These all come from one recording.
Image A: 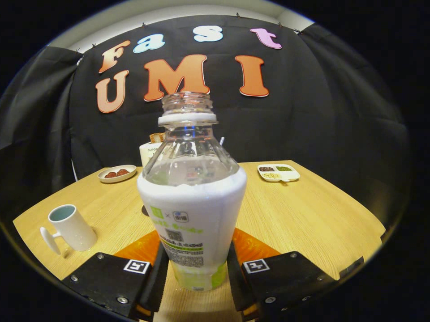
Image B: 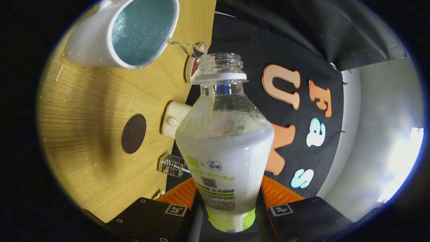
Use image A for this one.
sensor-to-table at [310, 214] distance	28.9 cm
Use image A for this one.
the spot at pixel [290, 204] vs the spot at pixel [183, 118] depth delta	27.5 cm
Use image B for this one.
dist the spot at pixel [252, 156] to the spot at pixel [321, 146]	111.9 cm
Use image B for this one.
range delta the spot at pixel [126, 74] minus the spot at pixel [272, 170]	-50.0 cm
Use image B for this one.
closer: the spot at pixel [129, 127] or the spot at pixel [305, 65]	the spot at pixel [129, 127]
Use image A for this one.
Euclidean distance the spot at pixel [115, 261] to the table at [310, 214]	39.7 cm
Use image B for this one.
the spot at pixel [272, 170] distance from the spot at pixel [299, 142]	28.7 cm
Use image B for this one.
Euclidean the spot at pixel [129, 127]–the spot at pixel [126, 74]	15.6 cm
